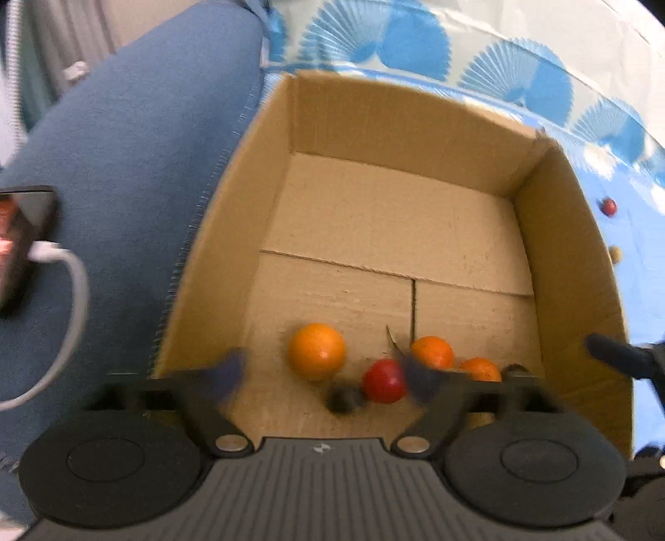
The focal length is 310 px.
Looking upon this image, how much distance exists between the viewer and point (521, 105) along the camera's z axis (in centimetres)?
45.1

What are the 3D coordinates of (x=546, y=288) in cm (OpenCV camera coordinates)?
(21.4, 0.9, 24.3)

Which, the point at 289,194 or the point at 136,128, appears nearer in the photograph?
the point at 136,128

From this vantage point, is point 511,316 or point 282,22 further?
point 282,22

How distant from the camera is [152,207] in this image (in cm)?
18.9

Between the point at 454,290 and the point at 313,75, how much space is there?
234mm

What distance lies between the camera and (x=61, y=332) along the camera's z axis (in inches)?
4.36

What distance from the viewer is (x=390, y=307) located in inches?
9.88

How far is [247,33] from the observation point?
1.098 feet

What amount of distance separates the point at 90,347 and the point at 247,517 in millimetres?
150

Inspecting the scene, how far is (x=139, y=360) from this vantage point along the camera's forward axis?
0.17 metres

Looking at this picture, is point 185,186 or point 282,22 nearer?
point 185,186

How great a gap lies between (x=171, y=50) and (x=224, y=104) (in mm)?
97

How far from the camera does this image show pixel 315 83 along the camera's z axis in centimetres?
24.2

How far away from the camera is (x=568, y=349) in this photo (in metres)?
0.20

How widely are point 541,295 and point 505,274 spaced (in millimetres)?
44

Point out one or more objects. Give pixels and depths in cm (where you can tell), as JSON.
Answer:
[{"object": "phone", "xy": [21, 241]}, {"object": "small dark fruit", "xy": [343, 400], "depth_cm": 20.1}, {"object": "blue cushion", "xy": [125, 167], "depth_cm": 16.9}, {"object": "open cardboard box", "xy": [416, 121], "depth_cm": 26.2}, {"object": "small red fruit", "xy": [609, 206]}]

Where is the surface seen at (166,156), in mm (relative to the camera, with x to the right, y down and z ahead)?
(-122, -94, 203)
